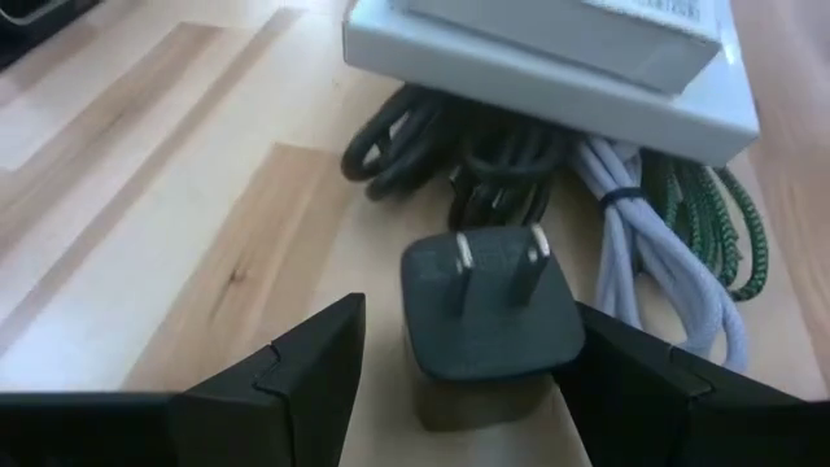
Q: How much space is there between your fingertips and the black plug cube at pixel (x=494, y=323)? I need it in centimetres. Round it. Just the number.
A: 4
